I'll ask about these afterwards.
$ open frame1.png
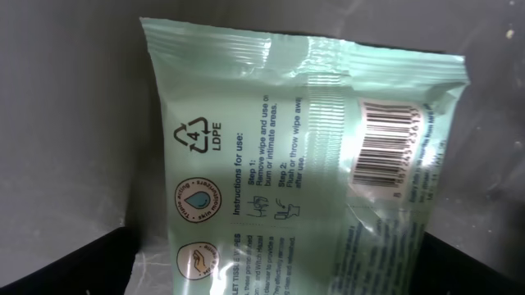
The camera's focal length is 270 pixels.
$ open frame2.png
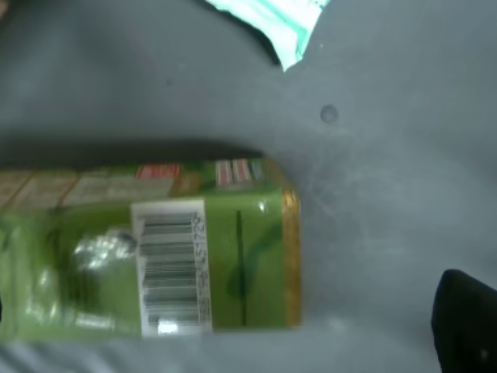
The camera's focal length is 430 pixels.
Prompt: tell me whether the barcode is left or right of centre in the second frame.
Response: left

